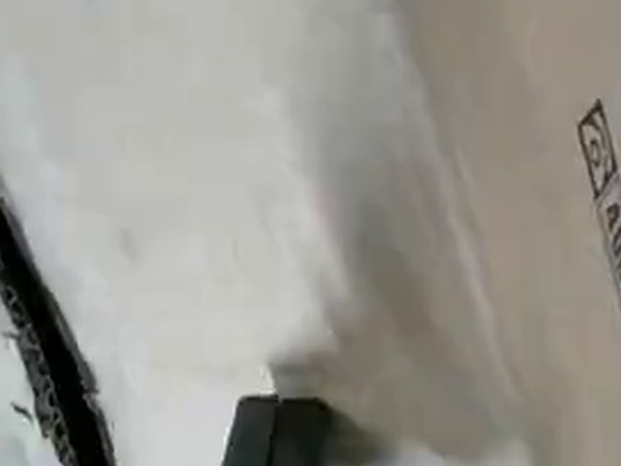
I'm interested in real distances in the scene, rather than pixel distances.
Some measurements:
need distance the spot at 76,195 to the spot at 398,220 6.4 centimeters
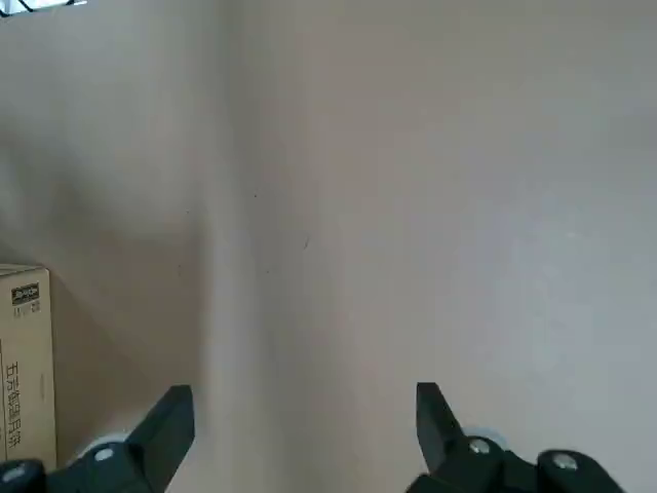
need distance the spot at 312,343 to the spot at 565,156 43.9 centimeters
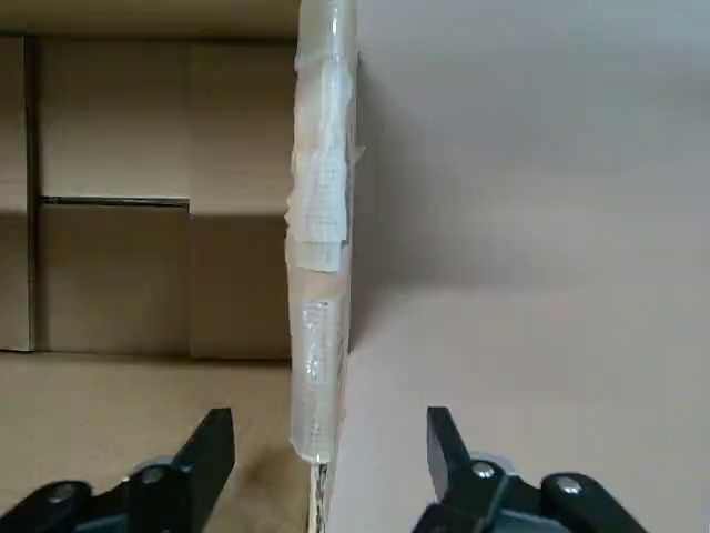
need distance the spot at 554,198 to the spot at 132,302 31.5 centimeters
